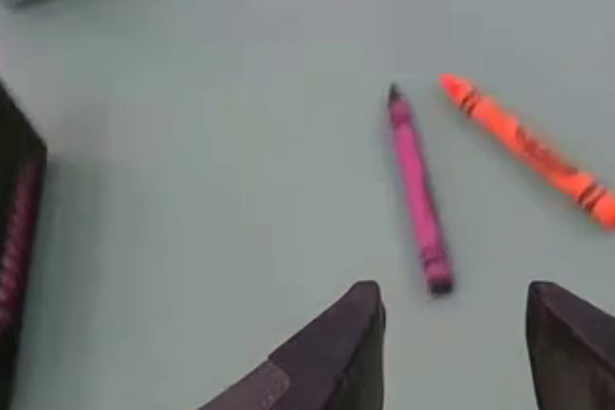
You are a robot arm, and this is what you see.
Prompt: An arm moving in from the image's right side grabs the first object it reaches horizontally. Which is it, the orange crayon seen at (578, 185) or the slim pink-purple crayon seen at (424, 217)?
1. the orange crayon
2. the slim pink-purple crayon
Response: 1. the orange crayon

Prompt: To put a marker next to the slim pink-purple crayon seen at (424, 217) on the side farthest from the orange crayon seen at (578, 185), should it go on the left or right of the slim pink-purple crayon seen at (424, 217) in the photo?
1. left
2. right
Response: 1. left

